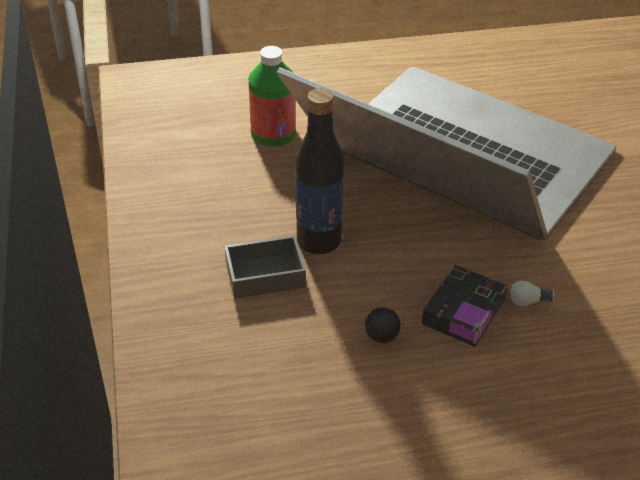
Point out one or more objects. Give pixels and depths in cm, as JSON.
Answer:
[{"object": "bottle", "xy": [319, 179], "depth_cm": 125.4}]

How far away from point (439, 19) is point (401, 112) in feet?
6.815

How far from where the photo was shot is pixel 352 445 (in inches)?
44.23

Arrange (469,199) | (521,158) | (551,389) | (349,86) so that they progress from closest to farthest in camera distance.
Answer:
(551,389) → (469,199) → (521,158) → (349,86)

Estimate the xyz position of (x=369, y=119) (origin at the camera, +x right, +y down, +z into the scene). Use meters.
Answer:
(0.062, -0.150, 1.278)

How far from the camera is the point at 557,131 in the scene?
151.8 cm

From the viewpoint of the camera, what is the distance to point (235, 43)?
340.4 centimetres

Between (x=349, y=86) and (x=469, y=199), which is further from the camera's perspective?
(x=349, y=86)

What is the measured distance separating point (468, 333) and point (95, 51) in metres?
1.671

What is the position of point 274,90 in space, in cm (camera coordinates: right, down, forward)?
(-6.4, -21.0, 143.7)

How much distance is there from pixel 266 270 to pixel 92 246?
1477 mm

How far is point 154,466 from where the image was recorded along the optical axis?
110.2cm

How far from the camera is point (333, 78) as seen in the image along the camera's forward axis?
1.633 meters

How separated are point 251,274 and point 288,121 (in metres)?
0.282

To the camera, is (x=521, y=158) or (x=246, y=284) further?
(x=521, y=158)

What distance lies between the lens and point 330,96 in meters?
1.203

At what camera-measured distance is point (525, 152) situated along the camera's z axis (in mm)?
1481

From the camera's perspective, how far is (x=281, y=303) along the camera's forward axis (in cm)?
127.7
